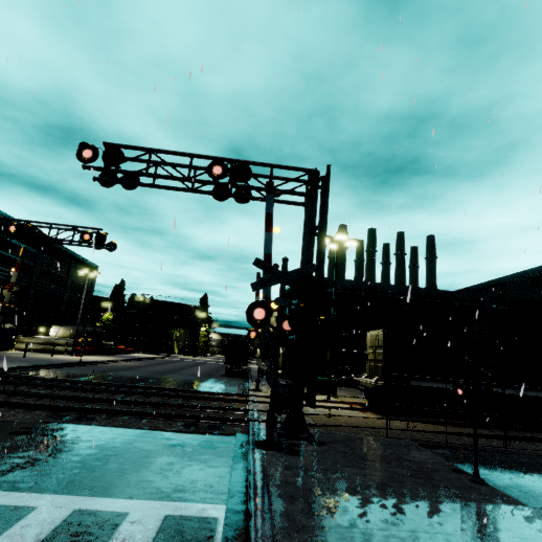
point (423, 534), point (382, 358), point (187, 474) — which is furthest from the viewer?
point (382, 358)

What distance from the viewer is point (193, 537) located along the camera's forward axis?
184 inches

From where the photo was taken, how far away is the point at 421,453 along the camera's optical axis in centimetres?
925

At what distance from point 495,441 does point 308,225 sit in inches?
403

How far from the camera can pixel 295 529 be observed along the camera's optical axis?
4584mm

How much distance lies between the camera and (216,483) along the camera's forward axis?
260 inches

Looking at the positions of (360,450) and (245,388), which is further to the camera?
(245,388)

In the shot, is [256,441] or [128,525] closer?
[128,525]

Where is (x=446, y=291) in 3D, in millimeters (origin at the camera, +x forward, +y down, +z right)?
(35381, 2313, 18782)

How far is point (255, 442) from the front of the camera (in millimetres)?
8718

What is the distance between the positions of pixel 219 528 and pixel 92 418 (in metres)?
7.74

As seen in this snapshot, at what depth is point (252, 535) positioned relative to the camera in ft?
14.2

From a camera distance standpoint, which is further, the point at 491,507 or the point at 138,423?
the point at 138,423

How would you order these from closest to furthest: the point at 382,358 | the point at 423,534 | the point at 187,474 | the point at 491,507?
1. the point at 423,534
2. the point at 491,507
3. the point at 187,474
4. the point at 382,358

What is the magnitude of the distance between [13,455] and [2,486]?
174 cm

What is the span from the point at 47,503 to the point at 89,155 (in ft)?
31.4

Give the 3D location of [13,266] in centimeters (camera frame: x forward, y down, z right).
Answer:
(4038, -39, -3054)

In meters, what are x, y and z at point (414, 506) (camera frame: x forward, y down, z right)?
(5.67, 4.16, 2.53)

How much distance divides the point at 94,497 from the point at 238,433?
542 centimetres

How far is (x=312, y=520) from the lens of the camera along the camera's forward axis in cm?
489

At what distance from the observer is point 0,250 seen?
38261 millimetres

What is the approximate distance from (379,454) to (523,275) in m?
44.8

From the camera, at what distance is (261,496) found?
5.52 metres
